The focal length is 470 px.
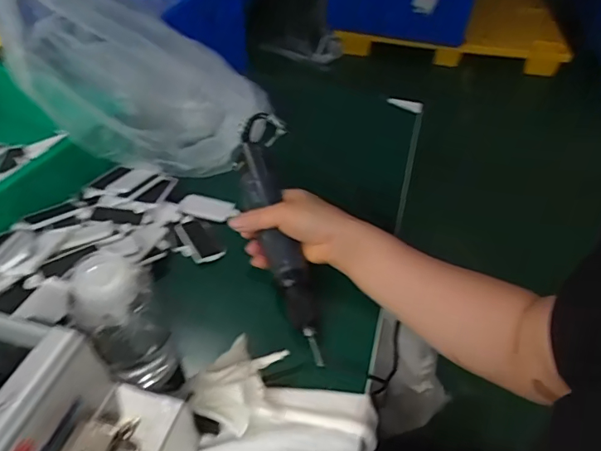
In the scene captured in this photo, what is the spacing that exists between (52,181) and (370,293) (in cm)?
37.5

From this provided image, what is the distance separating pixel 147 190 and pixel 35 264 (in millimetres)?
150

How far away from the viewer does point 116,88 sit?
1.829 ft

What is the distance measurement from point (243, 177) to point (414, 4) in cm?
206.7

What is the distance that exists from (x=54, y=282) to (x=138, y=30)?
289mm

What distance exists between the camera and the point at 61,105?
1.756 ft

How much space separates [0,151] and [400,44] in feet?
6.422

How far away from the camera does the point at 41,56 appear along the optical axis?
1.762 ft

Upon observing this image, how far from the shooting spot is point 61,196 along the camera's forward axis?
0.558m

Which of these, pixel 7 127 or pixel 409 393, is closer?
pixel 7 127

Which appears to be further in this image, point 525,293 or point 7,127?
point 7,127

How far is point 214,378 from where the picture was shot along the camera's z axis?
0.401m

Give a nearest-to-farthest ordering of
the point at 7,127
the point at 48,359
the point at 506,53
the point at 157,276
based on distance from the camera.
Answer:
the point at 48,359 → the point at 157,276 → the point at 7,127 → the point at 506,53

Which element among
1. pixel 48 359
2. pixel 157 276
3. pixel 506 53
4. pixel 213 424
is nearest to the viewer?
pixel 48 359

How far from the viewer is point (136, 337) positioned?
1.470 ft

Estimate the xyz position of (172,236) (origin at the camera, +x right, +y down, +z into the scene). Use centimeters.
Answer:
(-14.3, 1.3, 53.9)

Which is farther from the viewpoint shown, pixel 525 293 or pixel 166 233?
pixel 166 233

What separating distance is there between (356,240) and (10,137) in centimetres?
53.2

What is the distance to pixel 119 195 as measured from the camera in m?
0.554

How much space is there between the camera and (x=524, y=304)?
0.426 meters

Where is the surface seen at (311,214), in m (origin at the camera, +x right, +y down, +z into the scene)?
(0.011, -0.011, 0.469)

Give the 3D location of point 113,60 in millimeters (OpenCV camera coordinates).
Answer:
(-203, -179, 529)

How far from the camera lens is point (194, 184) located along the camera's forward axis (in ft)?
1.940
